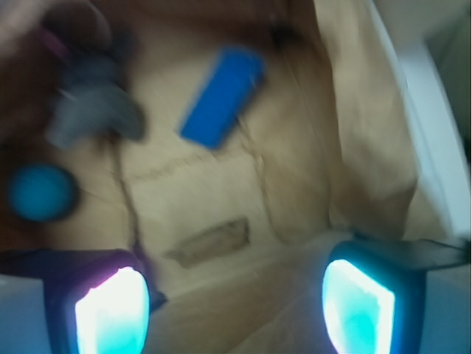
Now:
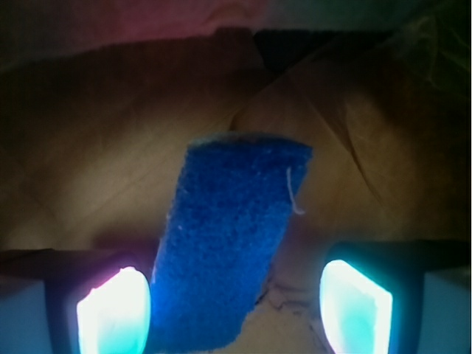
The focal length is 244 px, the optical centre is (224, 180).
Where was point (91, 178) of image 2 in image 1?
[181, 60]
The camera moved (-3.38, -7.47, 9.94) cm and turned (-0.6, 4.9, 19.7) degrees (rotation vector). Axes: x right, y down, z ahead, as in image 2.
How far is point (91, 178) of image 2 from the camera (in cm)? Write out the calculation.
Same point in image 1: (181, 60)
Lens distortion: small
With the camera's turn undone = (181, 60) rotated by (0.6, -4.9, -19.7) degrees = (119, 80)
Shift in y = 80 - 178 = -98 px
Pixels from centre = 80 - 180 = -100 px
Depth = (focal length · move down - pixels from centre · move ahead) / shift = (244 · (-7.47) - (-100) · 9.94) / (-98) = (-1822.68 - (-994)) / (-98) = -828.68 / (-98) = 8.5 cm
